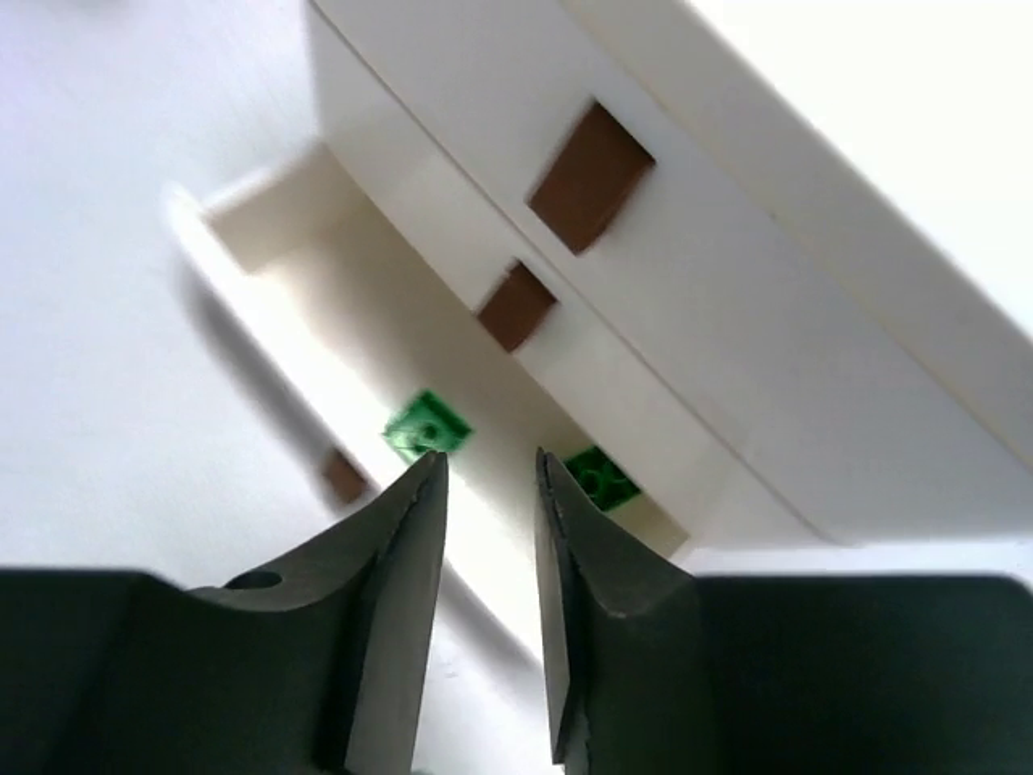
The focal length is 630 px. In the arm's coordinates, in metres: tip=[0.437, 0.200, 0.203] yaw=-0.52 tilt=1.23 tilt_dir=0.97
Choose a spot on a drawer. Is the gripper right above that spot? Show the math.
Drawer: pixel (754, 339)
Where the gripper would land: (424, 545)
Offset right in the picture ≈ 0.060 m
Offset up in the picture ≈ 0.030 m
Picture right, in the arm's axes = (cos(yaw), sin(yaw)) = (cos(-0.52), sin(-0.52)) = (0.868, -0.497)
Picture up, in the arm's axes = (-sin(yaw), cos(yaw)) = (0.497, 0.868)
Move = offset right × picture right + offset up × picture up = 0.060 × (0.868, -0.497) + 0.030 × (0.497, 0.868) = (0.067, -0.004) m
Target = tip + move = (0.437, 0.200) + (0.067, -0.004) = (0.504, 0.196) m
Length of the move = √(0.067² + (-0.004)²) = 0.067 m
Lined up (within 0.02 m)? 0.067 ≥ 0.02, so no
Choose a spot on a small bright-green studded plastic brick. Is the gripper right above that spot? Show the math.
Small bright-green studded plastic brick: pixel (425, 427)
Where the gripper would land: (424, 545)
Offset right in the picture ≈ -0.004 m
Offset up in the picture ≈ 0.054 m
Picture right, in the arm's axes = (cos(yaw), sin(yaw)) = (cos(-0.52), sin(-0.52)) = (0.868, -0.497)
Picture up, in the arm's axes = (-sin(yaw), cos(yaw)) = (0.497, 0.868)
Move = offset right × picture right + offset up × picture up = -0.004 × (0.868, -0.497) + 0.054 × (0.497, 0.868) = (0.023, 0.049) m
Target = tip + move = (0.437, 0.200) + (0.023, 0.049) = (0.460, 0.249) m
Length of the move = √(0.023² + 0.049²) = 0.054 m
Lined up (within 0.02 m)? 0.054 ≥ 0.02, so no
